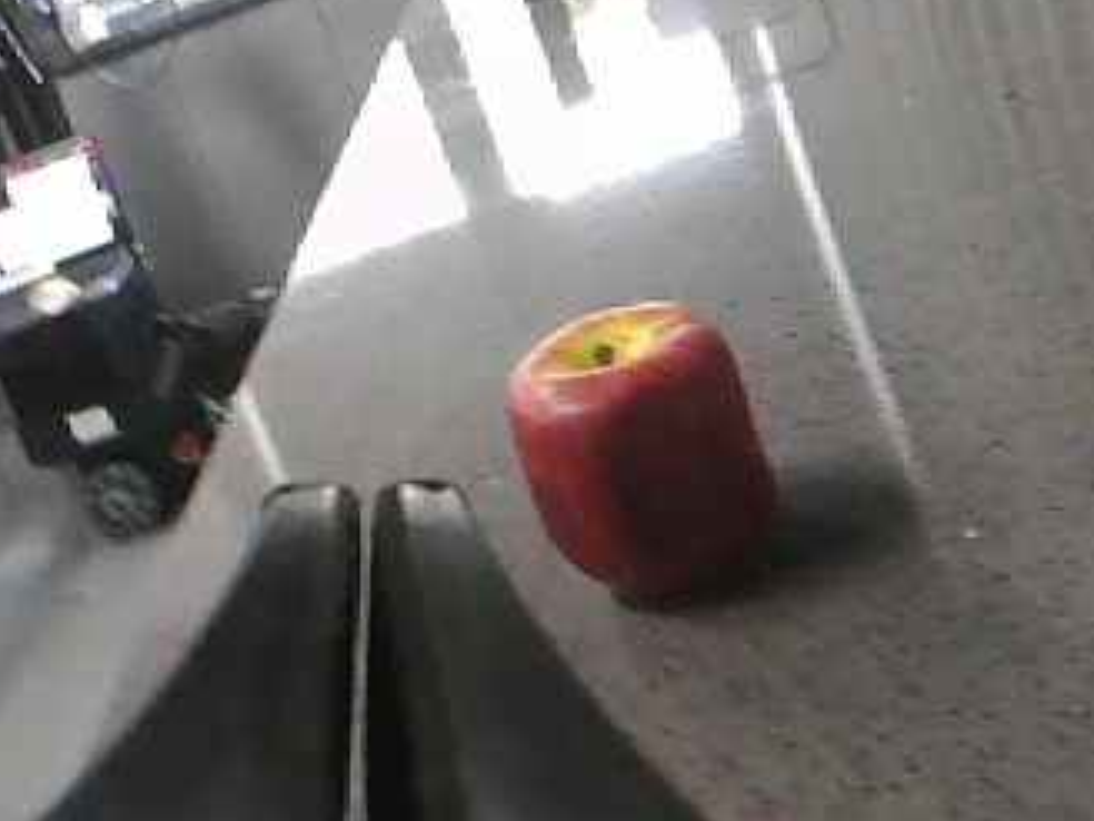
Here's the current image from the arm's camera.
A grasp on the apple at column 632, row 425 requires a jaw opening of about 5.8 cm.
